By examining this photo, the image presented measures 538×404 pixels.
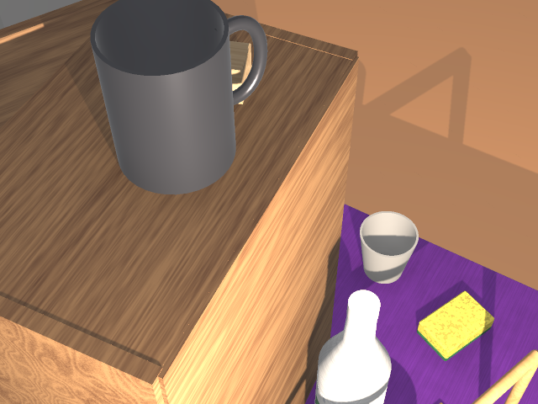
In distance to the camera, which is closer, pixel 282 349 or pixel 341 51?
pixel 341 51

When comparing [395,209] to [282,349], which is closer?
[282,349]

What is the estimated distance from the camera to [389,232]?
1095mm

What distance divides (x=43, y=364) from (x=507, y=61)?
2073 mm

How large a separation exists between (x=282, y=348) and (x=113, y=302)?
11.24 inches

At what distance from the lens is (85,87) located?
2.027ft

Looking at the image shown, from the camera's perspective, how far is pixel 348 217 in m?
1.17

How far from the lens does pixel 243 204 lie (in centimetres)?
53.9

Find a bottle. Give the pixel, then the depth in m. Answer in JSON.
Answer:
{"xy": [355, 358], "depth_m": 0.760}

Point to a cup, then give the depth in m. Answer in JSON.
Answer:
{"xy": [389, 241], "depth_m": 1.107}

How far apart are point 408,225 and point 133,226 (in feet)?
2.00

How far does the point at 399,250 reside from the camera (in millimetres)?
1102

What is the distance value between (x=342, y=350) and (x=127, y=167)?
0.33 metres

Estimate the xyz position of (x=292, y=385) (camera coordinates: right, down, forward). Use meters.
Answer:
(0.025, 0.202, 0.852)

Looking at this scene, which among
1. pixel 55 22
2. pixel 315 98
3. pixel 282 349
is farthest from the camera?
pixel 282 349

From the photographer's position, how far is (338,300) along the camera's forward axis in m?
1.07

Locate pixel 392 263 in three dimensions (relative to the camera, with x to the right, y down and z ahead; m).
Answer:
(0.165, 0.082, 1.036)

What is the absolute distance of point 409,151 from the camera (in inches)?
82.05

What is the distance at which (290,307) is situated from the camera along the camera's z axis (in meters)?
0.71
